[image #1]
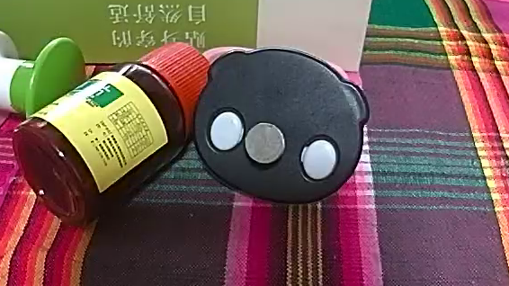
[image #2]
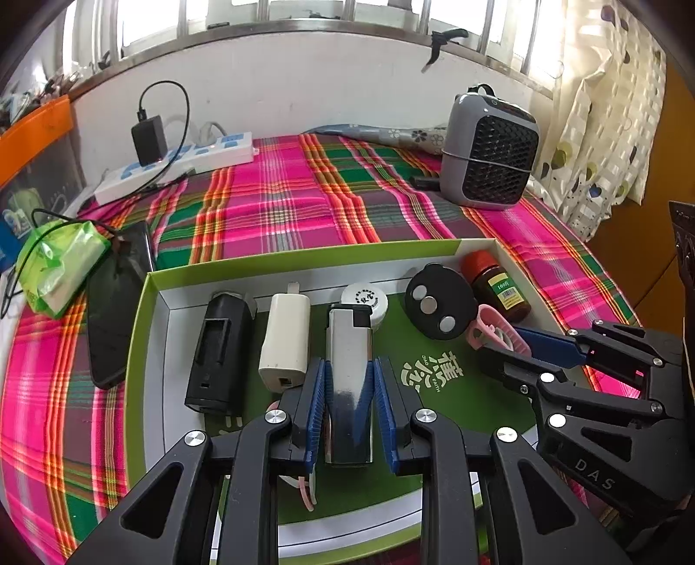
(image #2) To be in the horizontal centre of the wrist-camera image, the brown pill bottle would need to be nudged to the left.
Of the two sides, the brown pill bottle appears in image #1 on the left.
